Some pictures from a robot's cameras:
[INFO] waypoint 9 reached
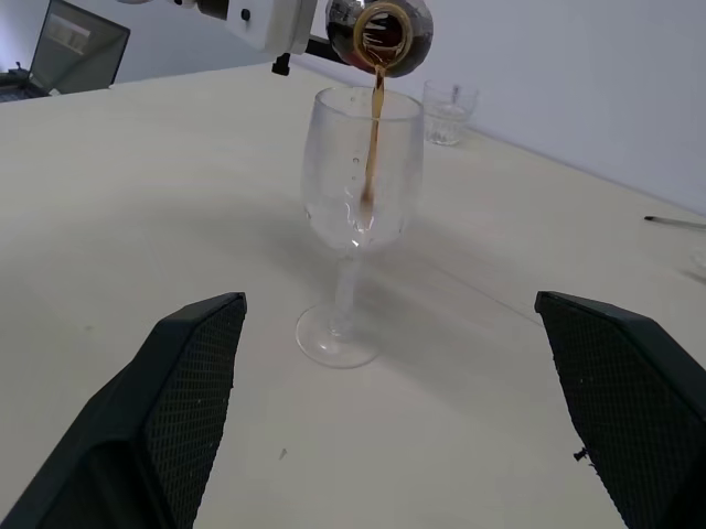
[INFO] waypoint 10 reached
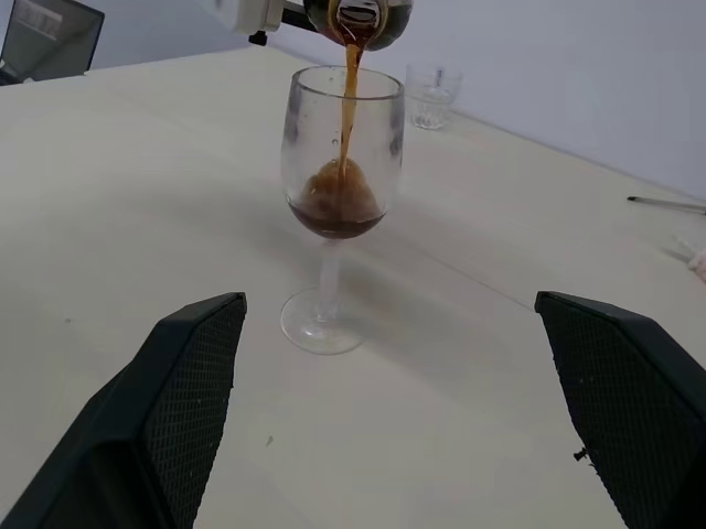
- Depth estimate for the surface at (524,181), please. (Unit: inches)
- It's about 21.7 inches away.
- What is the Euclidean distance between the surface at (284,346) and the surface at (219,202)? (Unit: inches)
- approx 7.8 inches
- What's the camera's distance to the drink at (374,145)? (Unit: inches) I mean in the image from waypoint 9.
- I'd estimate 8.7 inches.
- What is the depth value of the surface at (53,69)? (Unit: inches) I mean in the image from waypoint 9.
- Depth: 37.9 inches.
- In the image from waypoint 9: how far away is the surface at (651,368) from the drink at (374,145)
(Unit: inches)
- That's roughly 6.9 inches.
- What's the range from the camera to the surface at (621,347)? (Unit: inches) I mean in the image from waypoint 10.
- Roughly 2.9 inches.
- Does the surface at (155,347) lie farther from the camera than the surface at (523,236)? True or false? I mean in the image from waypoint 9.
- False.
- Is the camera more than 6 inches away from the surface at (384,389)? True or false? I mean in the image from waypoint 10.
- True.
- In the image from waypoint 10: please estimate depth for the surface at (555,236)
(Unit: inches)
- Close to 17.8 inches.
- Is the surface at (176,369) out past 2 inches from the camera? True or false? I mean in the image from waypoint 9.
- True.
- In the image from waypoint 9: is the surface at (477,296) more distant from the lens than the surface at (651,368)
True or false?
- True.
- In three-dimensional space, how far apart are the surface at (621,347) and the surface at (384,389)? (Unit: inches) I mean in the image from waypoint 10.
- It's about 8.5 inches.
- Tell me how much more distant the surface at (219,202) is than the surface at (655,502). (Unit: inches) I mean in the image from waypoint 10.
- Close to 14.3 inches.
